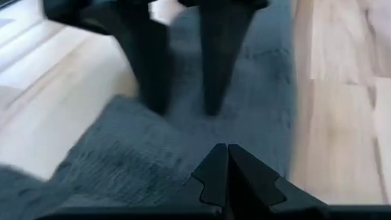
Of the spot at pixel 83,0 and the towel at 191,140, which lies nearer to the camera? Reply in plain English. Weighing the spot at pixel 83,0 against the towel at 191,140 for camera distance, the nearer is the towel at 191,140.
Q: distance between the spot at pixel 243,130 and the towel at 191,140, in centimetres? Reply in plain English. The real-world distance between the spot at pixel 243,130 and the towel at 191,140 is approximately 3.2cm.
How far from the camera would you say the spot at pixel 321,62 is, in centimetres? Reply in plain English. In camera coordinates, the spot at pixel 321,62 has a depth of 19.5cm.
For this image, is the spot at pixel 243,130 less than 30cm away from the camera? yes
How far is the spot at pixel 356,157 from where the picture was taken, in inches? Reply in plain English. From the lens, the spot at pixel 356,157 is about 5.1in away.
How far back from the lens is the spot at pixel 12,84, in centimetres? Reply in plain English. The range from the camera to the spot at pixel 12,84 is 22.1cm.
